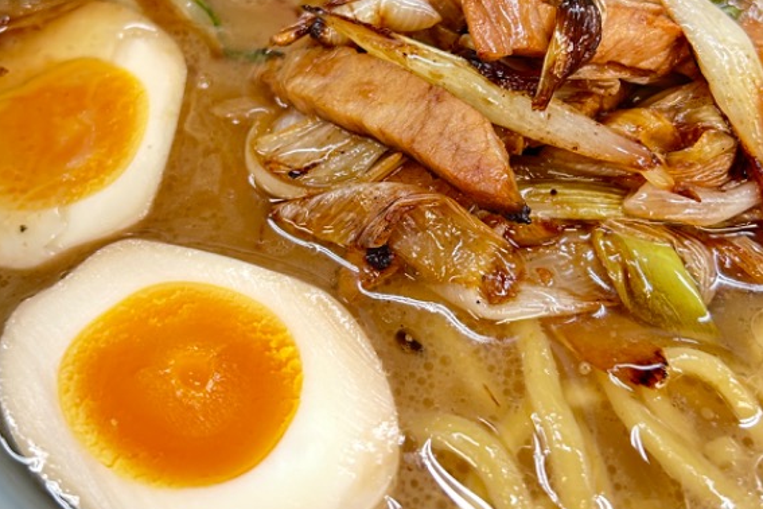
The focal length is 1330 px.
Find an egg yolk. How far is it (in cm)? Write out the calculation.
Position in the image: (180, 385)
Opposite edges: (59, 396), (300, 370)
Size in the image = √((300 − 59)² + (396 − 370)²) = 242 px
Actual size ≈ 3.2 cm
Distance from the camera = focal length × actual size ÷ size in the image = 1330 × 3.2 ÷ 242 = 17.6 cm
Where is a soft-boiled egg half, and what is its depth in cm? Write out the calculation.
Position in the image: (201, 407)
Opposite edges: (6, 331), (393, 476)
Size in the image = √((393 − 6)² + (476 − 331)²) = 413 px
Actual size ≈ 5.4 cm
Distance from the camera = focal length × actual size ÷ size in the image = 1330 × 5.4 ÷ 413 = 17.4 cm
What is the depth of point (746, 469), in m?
0.18
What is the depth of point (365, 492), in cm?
17.1
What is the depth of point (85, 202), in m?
0.20
